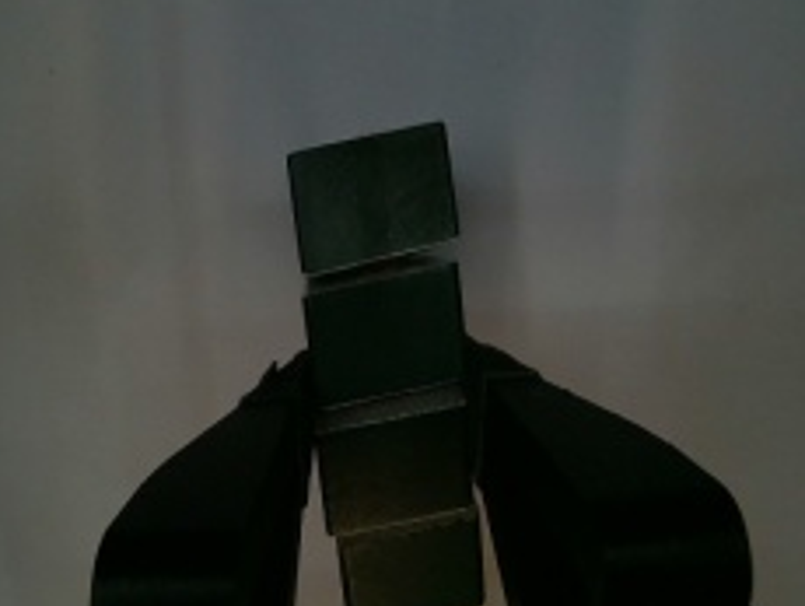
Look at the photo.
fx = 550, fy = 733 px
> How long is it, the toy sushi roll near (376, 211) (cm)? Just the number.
3.5
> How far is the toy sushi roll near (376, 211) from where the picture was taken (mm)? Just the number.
119
